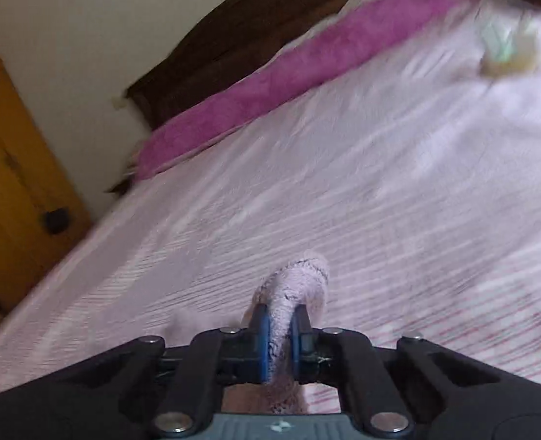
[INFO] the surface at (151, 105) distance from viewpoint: 7 feet
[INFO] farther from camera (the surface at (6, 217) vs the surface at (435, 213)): the surface at (6, 217)
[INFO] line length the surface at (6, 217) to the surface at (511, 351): 9 feet
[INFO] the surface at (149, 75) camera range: 7 feet
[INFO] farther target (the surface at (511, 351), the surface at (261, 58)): the surface at (261, 58)
